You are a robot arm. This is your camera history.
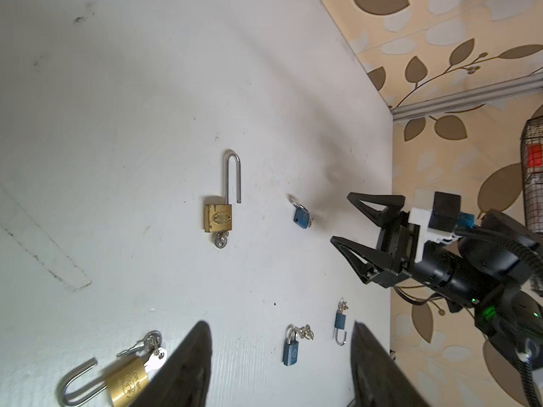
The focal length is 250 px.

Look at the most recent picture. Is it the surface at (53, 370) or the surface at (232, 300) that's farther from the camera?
the surface at (232, 300)

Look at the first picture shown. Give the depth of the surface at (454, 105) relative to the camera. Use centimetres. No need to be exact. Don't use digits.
seventy-two centimetres

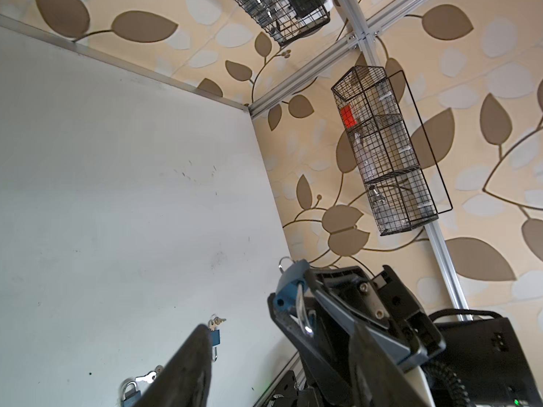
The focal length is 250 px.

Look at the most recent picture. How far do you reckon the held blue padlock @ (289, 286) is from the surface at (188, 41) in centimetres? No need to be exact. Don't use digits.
fifty-nine centimetres

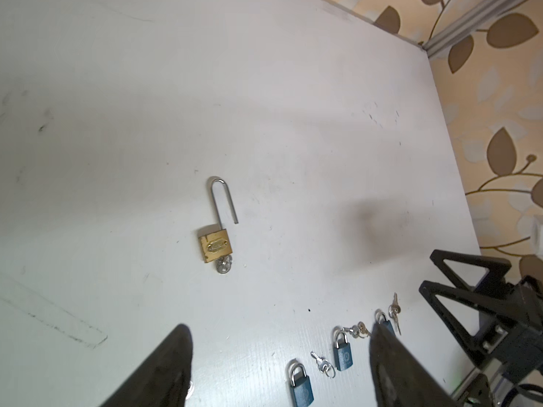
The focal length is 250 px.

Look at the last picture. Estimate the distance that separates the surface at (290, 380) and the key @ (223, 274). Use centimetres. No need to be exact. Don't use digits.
fourteen centimetres

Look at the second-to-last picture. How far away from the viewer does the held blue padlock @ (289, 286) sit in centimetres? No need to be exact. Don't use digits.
fifteen centimetres

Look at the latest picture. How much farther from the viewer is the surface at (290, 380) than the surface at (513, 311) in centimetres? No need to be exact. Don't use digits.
seven centimetres

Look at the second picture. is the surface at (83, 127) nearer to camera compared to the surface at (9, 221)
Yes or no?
no

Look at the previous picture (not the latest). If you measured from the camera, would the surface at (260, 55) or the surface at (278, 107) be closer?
the surface at (260, 55)

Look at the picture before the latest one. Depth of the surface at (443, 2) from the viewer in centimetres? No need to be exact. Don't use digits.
fifty-seven centimetres

